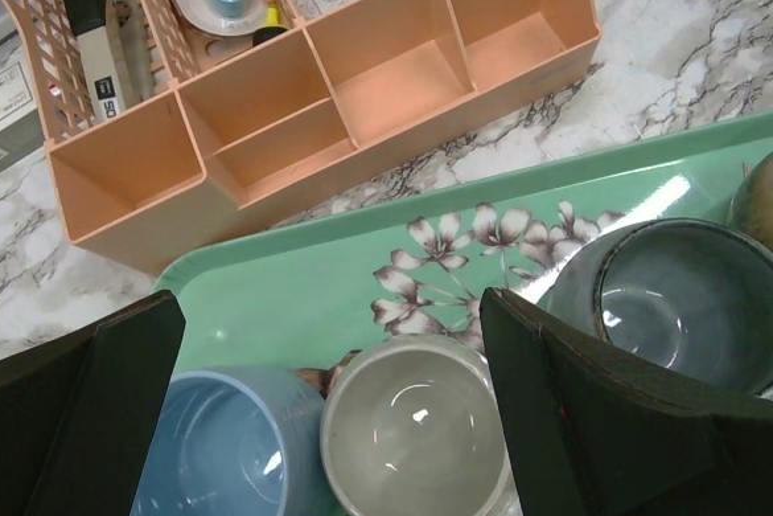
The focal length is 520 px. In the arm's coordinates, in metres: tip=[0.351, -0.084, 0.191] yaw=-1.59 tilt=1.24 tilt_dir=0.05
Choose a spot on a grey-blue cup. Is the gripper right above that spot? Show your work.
Grey-blue cup: at (234, 474)
Spot straight below the gripper: (375, 346)
Error right in the image ≈ -0.098 m
Error up in the image ≈ -0.059 m
Image right, in the arm's axes = (cos(yaw), sin(yaw)) = (cos(-1.59), sin(-1.59)) = (-0.019, -1.000)
Image up, in the arm's axes = (-sin(yaw), cos(yaw)) = (1.000, -0.019)
Move = error right × image right + error up × image up = -0.098 × (-0.019, -1.000) + (-0.059) × (1.000, -0.019) = (-0.057, 0.099) m
New position = tip + move = (0.351, -0.084) + (-0.057, 0.099) = (0.294, 0.015) m
Distance to move = √((-0.057)² + 0.099²) = 0.114 m
Lined up (within 0.02 m)? 0.114 ≥ 0.02, so no
